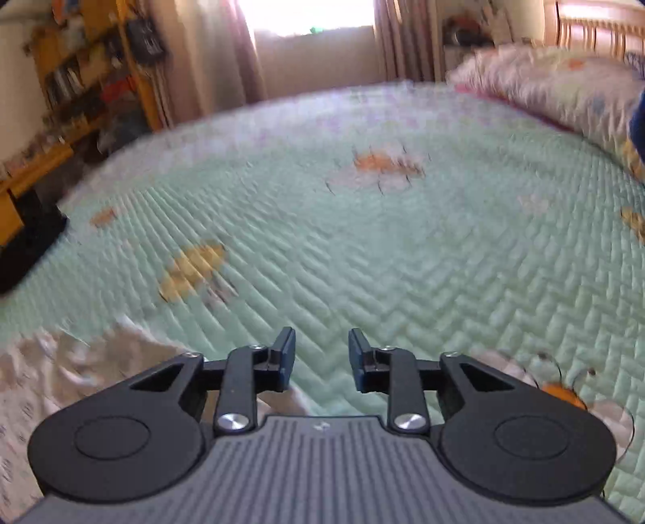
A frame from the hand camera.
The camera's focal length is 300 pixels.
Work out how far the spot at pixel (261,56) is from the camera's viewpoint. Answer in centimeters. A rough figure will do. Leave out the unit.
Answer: 173
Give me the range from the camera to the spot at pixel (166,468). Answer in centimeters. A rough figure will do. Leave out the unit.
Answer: 4
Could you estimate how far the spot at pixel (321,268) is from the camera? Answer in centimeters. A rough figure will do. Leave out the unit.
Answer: 28
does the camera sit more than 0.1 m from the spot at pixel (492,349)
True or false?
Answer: true
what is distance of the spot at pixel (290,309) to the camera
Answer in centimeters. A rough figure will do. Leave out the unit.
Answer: 25
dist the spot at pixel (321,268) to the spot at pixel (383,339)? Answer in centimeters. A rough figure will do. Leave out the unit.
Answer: 10
